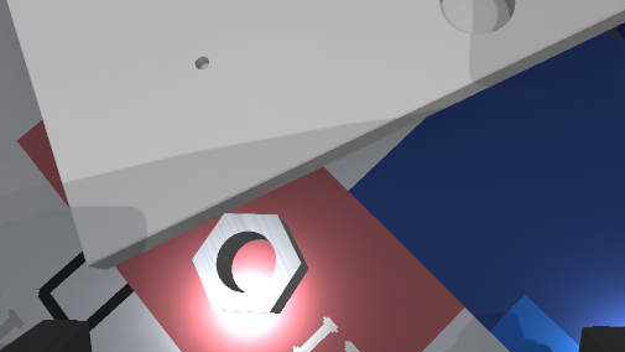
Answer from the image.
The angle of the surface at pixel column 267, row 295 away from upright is 90°.
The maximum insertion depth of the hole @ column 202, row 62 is 0.4 cm.
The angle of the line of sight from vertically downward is 19°.
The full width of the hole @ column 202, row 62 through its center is 0.5 cm.
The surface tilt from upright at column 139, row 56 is 90°.
